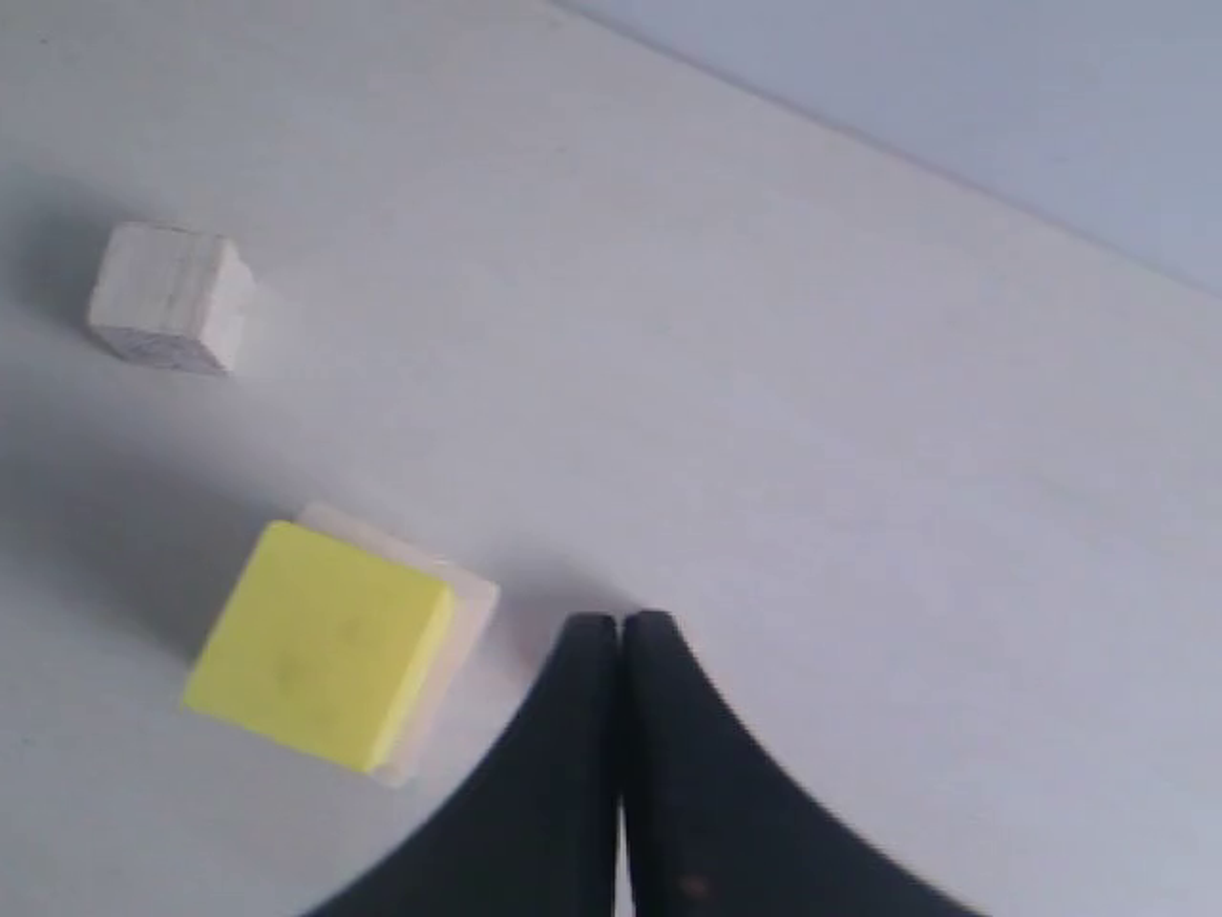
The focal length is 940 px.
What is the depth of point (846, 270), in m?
0.488
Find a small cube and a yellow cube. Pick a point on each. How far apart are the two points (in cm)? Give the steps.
Small cube: at (172, 295), depth ≈ 42.7 cm
Yellow cube: at (329, 635), depth ≈ 28.7 cm
Gap across the image ≈ 16.5 cm
Depth gap = 42.7 − 28.7 = 14.0 cm
Total distance = √(gap across the image² + depth gap²) = √(16.5² + 14.0²) = 21.6 cm
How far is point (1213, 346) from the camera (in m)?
0.494
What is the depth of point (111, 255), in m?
0.429
